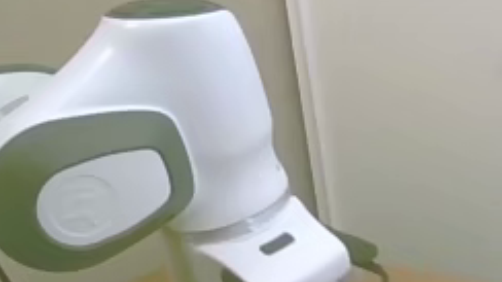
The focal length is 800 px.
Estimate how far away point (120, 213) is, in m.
0.423
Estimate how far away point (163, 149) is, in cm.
42.8
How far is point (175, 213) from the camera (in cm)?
44.6
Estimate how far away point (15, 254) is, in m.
0.417
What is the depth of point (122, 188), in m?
0.420
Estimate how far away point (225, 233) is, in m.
0.476
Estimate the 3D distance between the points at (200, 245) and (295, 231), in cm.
5.7
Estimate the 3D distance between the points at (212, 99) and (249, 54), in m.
0.039
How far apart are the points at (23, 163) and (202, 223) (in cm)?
11.1
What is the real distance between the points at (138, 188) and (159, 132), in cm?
3.1
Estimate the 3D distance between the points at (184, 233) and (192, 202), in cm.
3.1
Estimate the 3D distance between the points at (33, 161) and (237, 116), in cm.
11.3
